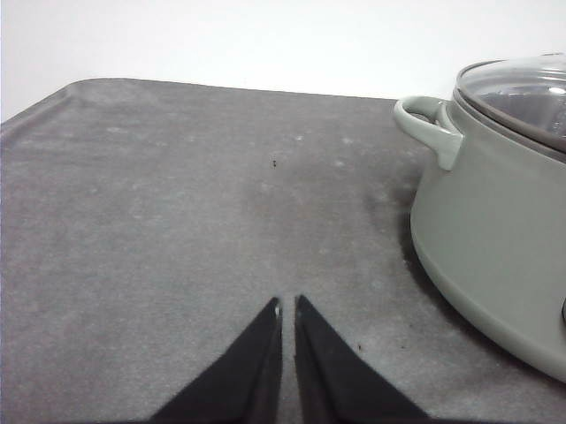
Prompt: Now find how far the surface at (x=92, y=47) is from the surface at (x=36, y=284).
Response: It's about 51.5cm.

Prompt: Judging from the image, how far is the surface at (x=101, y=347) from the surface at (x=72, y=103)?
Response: ~46.6cm

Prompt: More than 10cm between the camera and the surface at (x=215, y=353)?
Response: yep

